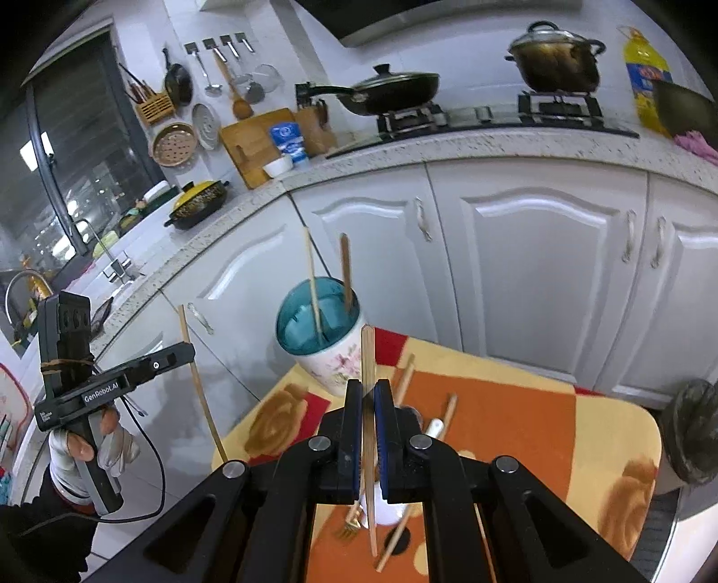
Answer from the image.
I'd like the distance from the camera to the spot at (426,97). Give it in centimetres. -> It's about 57.3 centimetres away.
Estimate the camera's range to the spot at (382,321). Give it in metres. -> 0.977 metres from the camera.
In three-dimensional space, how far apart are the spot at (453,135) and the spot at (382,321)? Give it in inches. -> Just about 26.7 inches.
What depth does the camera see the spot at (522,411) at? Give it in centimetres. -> 28.2 centimetres, roughly.
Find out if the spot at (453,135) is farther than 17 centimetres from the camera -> Yes
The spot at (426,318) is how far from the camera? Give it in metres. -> 0.823 metres or so.
